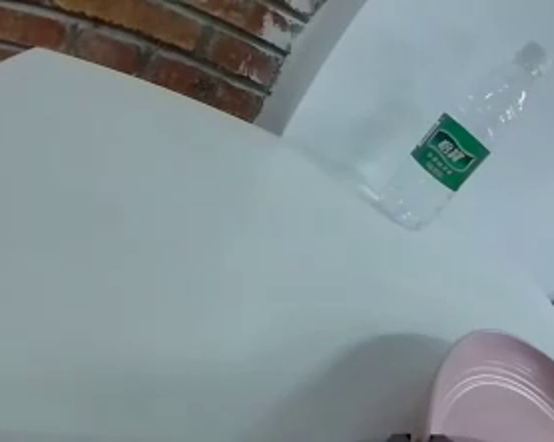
Prompt: What depth does the camera see the point at (537, 180) at? Give it in inches.
Response: The camera's distance to the point at (537, 180) comes out to 14.5 in.

Prompt: What is the depth value of the green label at pixel (461, 154)? Give it in inches.
Response: Along the camera's viewing axis, the green label at pixel (461, 154) is 9.9 in out.

Prompt: Would you say the point at (489, 88) or the point at (196, 311) is farther from the camera?
Response: Depth comparison of the point at (489, 88) and the point at (196, 311): the farther is the point at (489, 88).

Prompt: Distance of the point at (497, 393) from the lens? Give it in inches.
Response: The point at (497, 393) has a depth from the camera of 5.4 in.

Prompt: What is the depth separation between the point at (238, 221) and the point at (186, 120), the farther of the two? Give it in inches.
Response: The depth of the point at (186, 120) exceeds that of the point at (238, 221) by 3.2 in.

